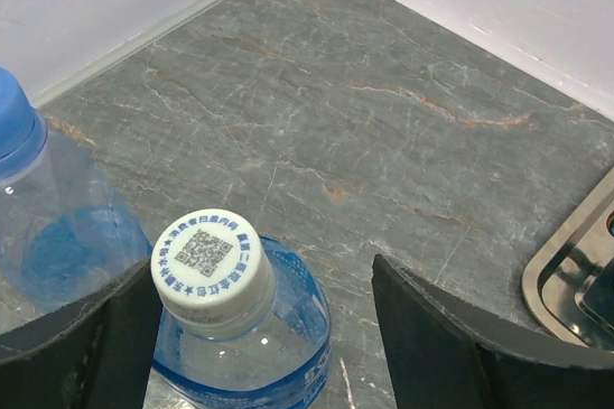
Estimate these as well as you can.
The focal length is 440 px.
The horizontal direction the bottle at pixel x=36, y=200 must move in the image to reach the white cap at pixel x=213, y=275 is right.
Toward the bottle, the white cap at pixel x=213, y=275 must move in the image in this vertical direction: up.
